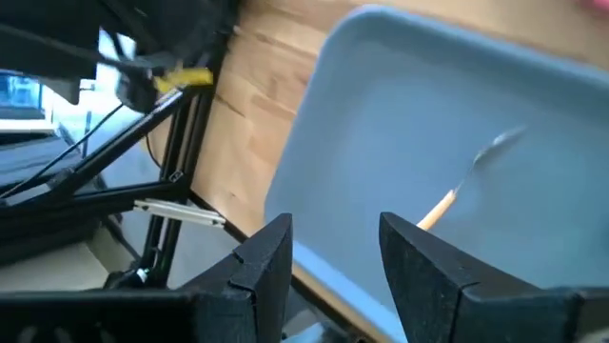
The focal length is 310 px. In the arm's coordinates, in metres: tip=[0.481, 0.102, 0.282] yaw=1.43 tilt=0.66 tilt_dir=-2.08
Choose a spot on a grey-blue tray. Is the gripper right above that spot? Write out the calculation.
Grey-blue tray: pixel (422, 87)
Spot straight below the gripper: (471, 161)
Offset right in the picture ≈ -0.057 m
Offset up in the picture ≈ 0.083 m
Picture right, in the arm's axes = (cos(yaw), sin(yaw)) = (cos(1.43), sin(1.43)) = (0.140, 0.990)
Picture up, in the arm's axes = (-sin(yaw), cos(yaw)) = (-0.990, 0.140)
Move = offset right * picture right + offset up * picture up = -0.057 * (0.140, 0.990) + 0.083 * (-0.990, 0.140) = (-0.090, -0.045) m
Goal = tip + move = (0.481, 0.102) + (-0.090, -0.045) = (0.391, 0.057) m
Length of the move = sqrt((-0.090)^2 + (-0.045)^2) = 0.101 m
Lined up (within 0.02 m)? 0.101 >= 0.02, so no
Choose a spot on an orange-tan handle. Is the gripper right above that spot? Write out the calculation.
Orange-tan handle: pixel (436, 212)
Spot straight below the gripper: (471, 161)
Offset right in the picture ≈ -0.033 m
Offset up in the picture ≈ -0.062 m
Picture right, in the arm's axes = (cos(yaw), sin(yaw)) = (cos(1.43), sin(1.43)) = (0.140, 0.990)
Picture up, in the arm's axes = (-sin(yaw), cos(yaw)) = (-0.990, 0.140)
Move = offset right * picture right + offset up * picture up = -0.033 * (0.140, 0.990) + (-0.062) * (-0.990, 0.140) = (0.057, -0.041) m
Goal = tip + move = (0.481, 0.102) + (0.057, -0.041) = (0.538, 0.061) m
Length of the move = sqrt(0.057^2 + (-0.041)^2) = 0.070 m
Lined up (within 0.02 m)? 0.070 >= 0.02, so no
